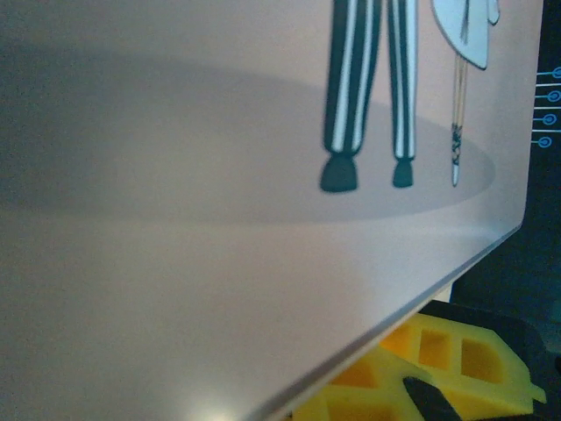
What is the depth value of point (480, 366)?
8.9 cm.

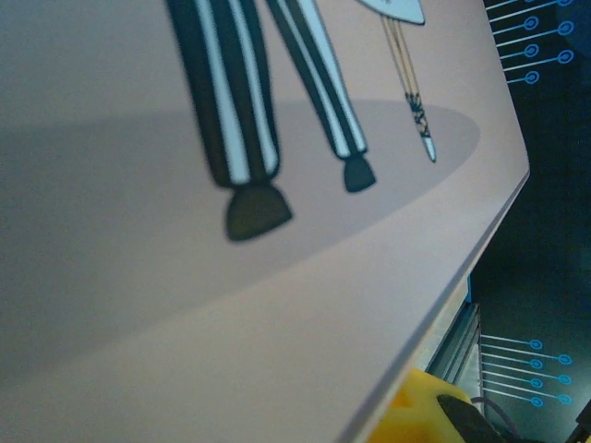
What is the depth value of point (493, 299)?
61.9 cm.

